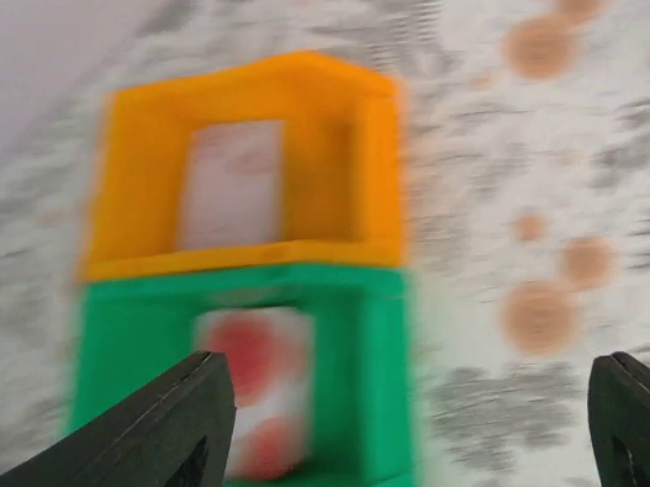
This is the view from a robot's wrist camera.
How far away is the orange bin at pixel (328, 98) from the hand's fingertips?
26.3 cm from the fingertips.
